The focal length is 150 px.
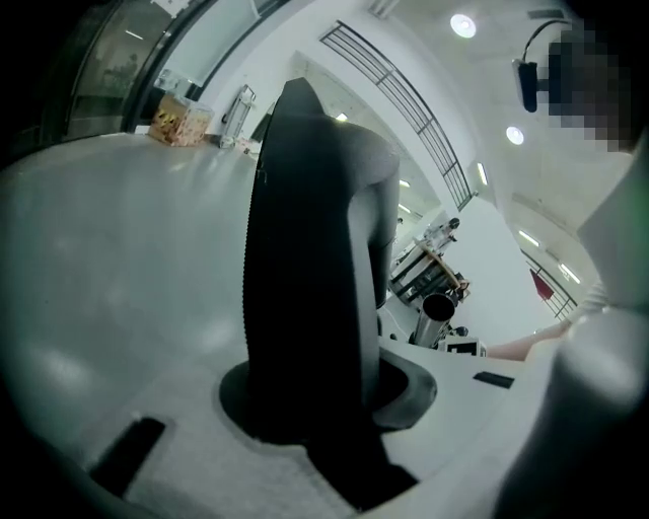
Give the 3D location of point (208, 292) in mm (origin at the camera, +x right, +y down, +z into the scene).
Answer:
(-435, 126, 485)

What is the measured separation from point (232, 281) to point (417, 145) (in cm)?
466.2

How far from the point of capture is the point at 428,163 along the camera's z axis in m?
3.295

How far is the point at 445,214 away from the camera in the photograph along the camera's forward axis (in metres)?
4.330

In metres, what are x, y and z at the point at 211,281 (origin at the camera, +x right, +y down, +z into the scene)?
(-0.452, 0.090, 0.526)

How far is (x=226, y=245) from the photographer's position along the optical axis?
2.362 ft

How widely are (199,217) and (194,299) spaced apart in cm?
53.4

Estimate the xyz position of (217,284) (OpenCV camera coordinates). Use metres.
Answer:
(-0.429, 0.103, 0.536)

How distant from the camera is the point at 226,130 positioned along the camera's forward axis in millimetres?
1846

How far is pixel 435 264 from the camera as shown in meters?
1.813

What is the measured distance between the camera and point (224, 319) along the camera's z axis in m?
0.459

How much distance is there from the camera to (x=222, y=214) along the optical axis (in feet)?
2.882

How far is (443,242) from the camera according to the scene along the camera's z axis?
2.337 meters

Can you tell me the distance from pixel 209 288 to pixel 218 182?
1134mm

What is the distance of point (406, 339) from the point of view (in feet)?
4.107

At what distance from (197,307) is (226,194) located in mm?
1047

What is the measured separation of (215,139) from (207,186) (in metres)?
2.039
